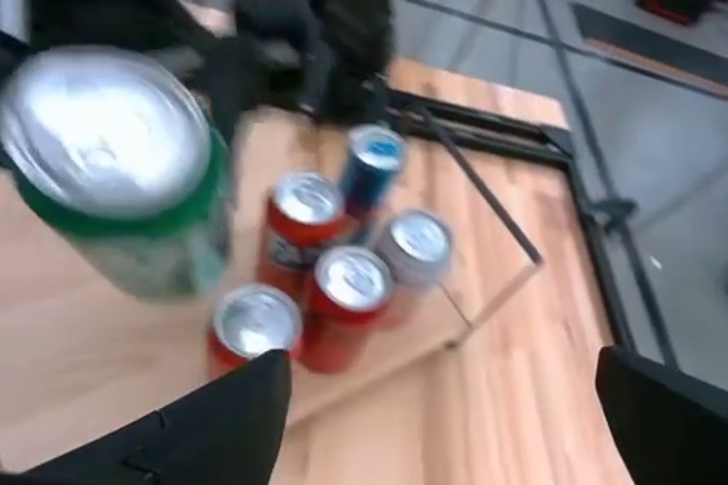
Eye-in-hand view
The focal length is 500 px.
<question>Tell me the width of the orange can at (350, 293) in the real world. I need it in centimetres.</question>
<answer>Something like 5.4 centimetres.</answer>
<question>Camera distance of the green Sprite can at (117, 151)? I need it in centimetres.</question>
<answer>About 14.9 centimetres.</answer>
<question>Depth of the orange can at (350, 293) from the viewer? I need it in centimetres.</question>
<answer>The camera is 36.4 centimetres from the orange can at (350, 293).</answer>
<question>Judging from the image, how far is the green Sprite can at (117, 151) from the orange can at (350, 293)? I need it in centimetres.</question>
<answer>It comes to 22.6 centimetres.</answer>
